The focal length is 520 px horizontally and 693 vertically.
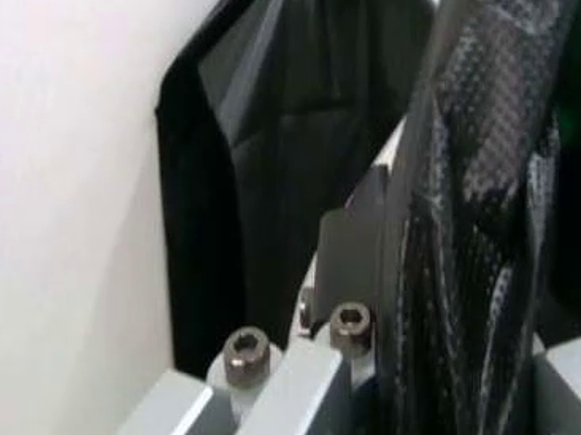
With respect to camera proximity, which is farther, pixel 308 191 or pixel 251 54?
pixel 308 191

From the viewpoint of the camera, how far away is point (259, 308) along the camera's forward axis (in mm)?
345

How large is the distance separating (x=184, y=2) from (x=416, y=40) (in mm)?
189

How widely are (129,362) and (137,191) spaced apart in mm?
84

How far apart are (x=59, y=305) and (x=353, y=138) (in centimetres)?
23.1

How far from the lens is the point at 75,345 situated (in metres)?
0.327

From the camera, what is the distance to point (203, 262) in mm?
357

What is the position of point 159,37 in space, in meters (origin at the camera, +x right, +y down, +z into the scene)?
(-0.081, -0.085, 0.336)

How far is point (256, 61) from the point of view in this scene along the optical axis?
319 millimetres

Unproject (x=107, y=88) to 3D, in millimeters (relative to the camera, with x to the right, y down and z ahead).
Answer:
(-107, -58, 320)

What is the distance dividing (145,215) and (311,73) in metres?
0.141

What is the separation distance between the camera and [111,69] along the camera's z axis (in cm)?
32.0

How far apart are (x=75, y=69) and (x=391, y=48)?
0.778 feet

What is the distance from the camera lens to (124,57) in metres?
0.323

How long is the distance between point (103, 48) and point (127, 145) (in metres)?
0.045

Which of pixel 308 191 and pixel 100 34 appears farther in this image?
pixel 308 191

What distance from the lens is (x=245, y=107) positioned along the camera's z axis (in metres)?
0.310

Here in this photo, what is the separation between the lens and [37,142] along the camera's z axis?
0.984ft

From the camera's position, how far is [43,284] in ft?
1.023

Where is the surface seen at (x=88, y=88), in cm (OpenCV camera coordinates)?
(-11.5, -5.6, 31.3)
